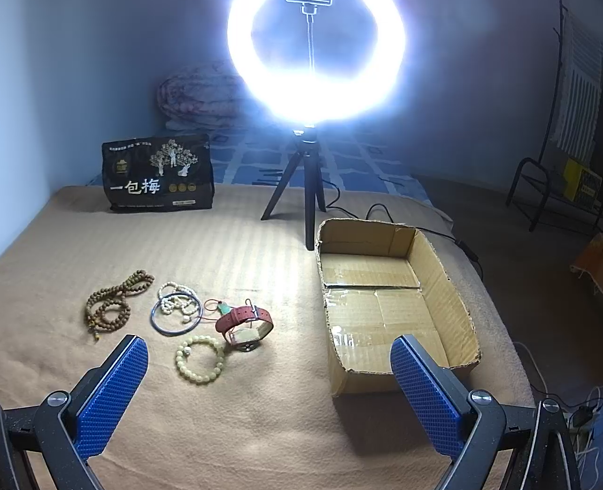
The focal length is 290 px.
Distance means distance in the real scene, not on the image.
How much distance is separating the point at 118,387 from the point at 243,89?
4.001 feet

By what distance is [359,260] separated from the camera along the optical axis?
462 millimetres

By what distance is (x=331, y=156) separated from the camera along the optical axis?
93.0 centimetres

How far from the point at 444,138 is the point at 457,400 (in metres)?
1.966

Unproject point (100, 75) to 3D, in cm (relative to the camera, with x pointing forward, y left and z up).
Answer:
(64.9, 63.0, 56.4)

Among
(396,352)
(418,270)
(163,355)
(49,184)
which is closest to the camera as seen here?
(396,352)

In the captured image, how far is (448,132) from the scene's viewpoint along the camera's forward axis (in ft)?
5.309

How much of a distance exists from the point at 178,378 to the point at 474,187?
212.6 centimetres

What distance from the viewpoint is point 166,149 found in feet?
1.640

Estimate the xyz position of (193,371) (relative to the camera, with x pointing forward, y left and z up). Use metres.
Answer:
(0.286, 0.118, -0.143)

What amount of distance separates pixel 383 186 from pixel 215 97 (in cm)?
79.4

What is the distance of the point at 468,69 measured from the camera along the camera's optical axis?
133.9 centimetres

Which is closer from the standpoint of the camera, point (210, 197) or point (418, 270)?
point (418, 270)

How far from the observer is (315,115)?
0.423 meters

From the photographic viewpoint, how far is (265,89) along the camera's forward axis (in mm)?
401

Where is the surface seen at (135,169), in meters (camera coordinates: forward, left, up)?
(0.503, 0.331, 0.156)

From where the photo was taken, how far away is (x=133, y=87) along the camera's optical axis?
2.813 ft

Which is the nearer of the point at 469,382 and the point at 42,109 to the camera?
the point at 469,382

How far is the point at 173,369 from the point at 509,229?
1.779m

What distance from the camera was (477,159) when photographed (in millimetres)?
1697

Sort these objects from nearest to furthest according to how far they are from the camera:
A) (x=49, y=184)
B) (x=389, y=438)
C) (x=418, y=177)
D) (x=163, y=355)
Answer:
(x=389, y=438) → (x=163, y=355) → (x=49, y=184) → (x=418, y=177)

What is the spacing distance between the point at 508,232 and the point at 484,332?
135.3 centimetres

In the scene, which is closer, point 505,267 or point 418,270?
point 418,270
